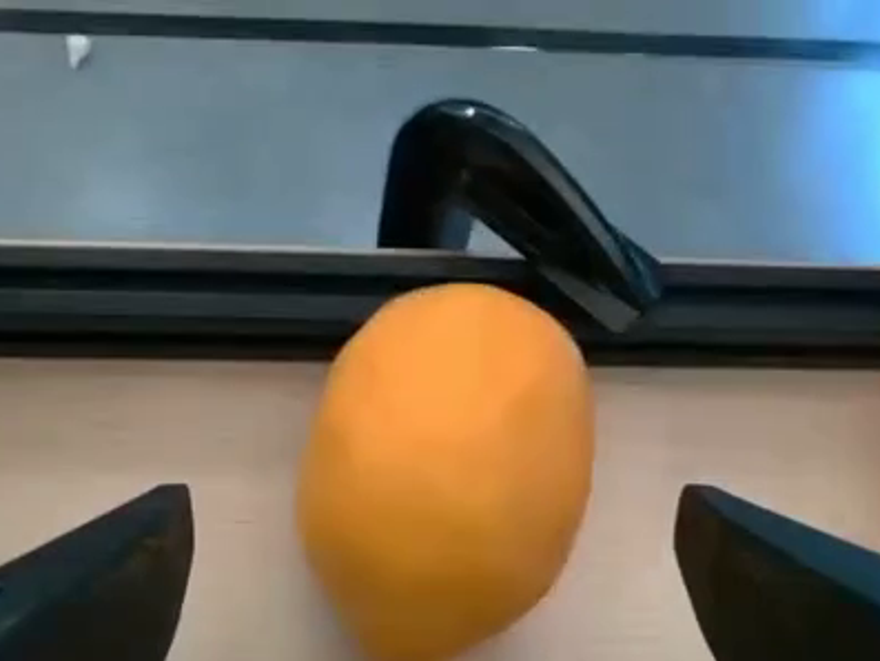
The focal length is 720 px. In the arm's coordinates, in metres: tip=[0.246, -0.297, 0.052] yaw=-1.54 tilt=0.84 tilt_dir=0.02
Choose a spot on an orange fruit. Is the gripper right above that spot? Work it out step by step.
Orange fruit: pixel (446, 464)
Spot straight below the gripper: (436, 550)
Error right in the image: about 0.001 m
Error up in the image: about 0.015 m
Image right, in the arm's axes = (cos(yaw), sin(yaw)) = (cos(-1.54), sin(-1.54)) = (0.031, -1.000)
Image up, in the arm's axes = (-sin(yaw), cos(yaw)) = (1.000, 0.031)
Move = error right * image right + error up * image up = 0.001 * (0.031, -1.000) + 0.015 * (1.000, 0.031) = (0.015, -0.001) m
Target = tip + move = (0.246, -0.297) + (0.015, -0.001) = (0.261, -0.298) m
Distance to move = sqrt(0.015^2 + (-0.001)^2) = 0.015 m
Lined up (within 0.02 m)? 0.015 < 0.02, so yes
